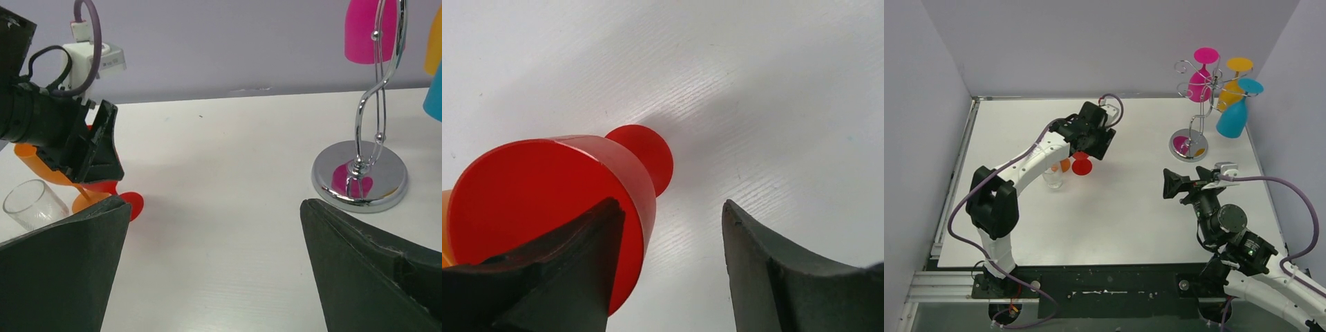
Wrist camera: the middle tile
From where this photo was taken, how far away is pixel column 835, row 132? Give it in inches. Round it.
10in
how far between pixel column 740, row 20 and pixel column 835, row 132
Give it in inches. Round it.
5in
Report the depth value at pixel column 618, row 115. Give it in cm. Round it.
28cm
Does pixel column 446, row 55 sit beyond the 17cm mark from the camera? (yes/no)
Yes
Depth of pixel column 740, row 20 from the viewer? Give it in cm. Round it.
24cm
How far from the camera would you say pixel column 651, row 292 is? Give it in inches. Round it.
12in
